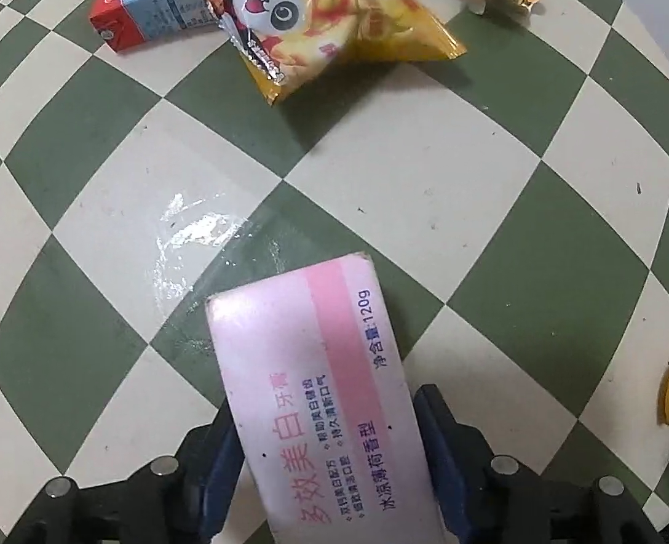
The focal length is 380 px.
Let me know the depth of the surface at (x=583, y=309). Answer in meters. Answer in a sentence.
The depth is 0.117 m.
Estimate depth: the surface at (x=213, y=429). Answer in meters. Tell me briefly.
Roughly 0.090 m.
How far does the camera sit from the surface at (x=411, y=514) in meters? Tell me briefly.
0.080 m, roughly.
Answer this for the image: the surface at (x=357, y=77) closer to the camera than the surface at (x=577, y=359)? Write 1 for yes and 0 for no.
0
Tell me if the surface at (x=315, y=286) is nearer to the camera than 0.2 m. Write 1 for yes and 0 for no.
1
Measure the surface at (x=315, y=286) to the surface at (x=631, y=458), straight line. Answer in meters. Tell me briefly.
Close to 0.150 m.
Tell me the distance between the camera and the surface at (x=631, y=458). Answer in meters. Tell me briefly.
0.107 m, roughly.
